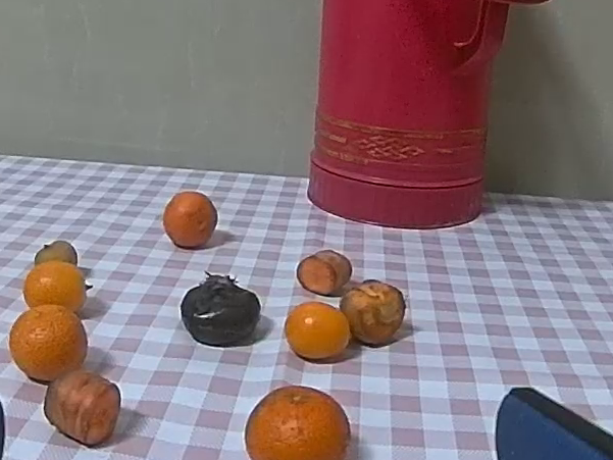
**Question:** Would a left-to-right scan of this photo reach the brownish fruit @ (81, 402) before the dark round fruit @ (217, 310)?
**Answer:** Yes.

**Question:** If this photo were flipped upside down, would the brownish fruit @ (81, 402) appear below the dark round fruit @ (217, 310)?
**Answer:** No.

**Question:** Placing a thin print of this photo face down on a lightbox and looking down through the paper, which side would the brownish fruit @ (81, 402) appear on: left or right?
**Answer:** Right.

